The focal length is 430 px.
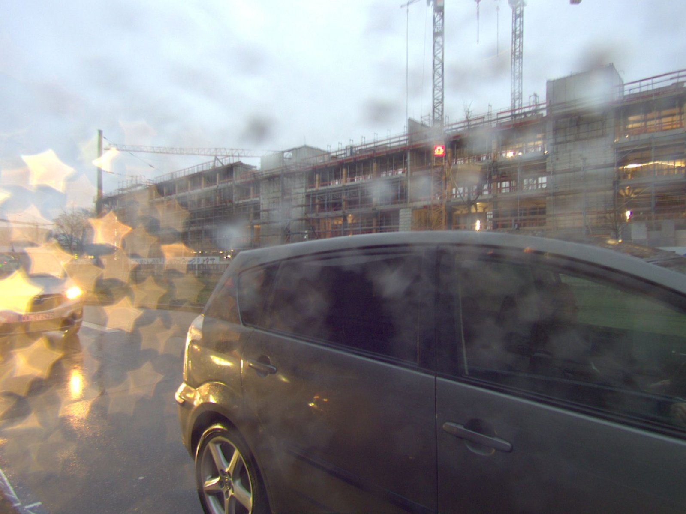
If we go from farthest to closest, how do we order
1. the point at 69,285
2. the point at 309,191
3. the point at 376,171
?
the point at 309,191
the point at 376,171
the point at 69,285

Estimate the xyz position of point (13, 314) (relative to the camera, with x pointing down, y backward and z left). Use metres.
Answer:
(0.96, -7.29, 5.67)

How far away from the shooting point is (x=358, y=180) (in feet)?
212

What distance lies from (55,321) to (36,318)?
0.95 ft

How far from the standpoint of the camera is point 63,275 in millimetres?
7925

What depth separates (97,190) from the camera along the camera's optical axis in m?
26.9

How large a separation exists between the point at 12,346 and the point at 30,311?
24.7 inches

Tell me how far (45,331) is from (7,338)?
54 centimetres

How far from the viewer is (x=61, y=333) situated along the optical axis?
759 centimetres

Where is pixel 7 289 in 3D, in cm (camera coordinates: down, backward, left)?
(55, -736, 585)

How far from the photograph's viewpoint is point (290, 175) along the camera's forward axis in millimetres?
66888

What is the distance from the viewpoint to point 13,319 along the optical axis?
7.28 meters

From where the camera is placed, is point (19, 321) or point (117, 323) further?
point (117, 323)

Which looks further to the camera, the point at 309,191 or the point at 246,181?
the point at 246,181

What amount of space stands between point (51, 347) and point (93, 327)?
6.74 feet

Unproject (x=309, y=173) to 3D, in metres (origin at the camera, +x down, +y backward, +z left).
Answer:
(-12.48, -65.32, 5.12)

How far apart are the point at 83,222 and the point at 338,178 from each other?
44.0 metres

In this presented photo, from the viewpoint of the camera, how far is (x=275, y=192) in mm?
70547

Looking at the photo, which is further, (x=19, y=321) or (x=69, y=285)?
(x=69, y=285)

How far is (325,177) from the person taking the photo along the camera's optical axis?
225ft

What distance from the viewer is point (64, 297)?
26.0 ft

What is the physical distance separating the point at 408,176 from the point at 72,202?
36374 millimetres

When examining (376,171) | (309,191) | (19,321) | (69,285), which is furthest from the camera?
(309,191)
